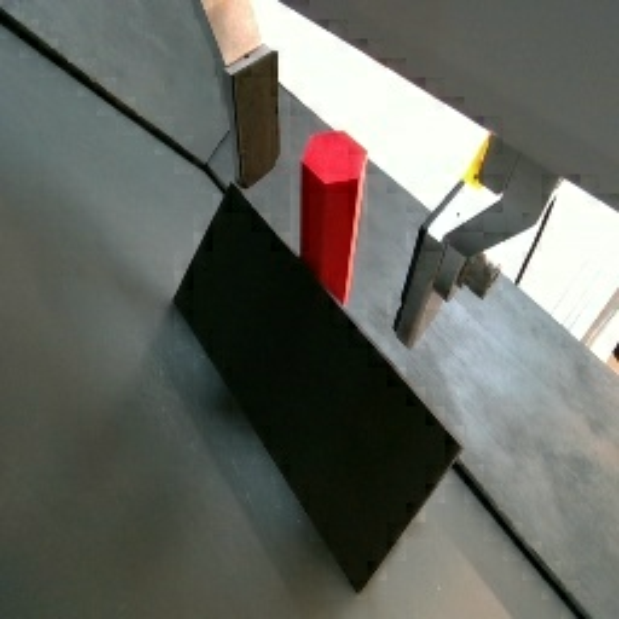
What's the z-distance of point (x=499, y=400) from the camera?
35.4 cm.
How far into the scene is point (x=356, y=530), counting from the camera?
12.2 cm.
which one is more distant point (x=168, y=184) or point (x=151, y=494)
Point (x=168, y=184).
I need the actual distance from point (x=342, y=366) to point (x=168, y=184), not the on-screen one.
24.4 cm.
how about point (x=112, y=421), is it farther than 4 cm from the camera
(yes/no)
Yes.
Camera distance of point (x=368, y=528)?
12.0 cm.
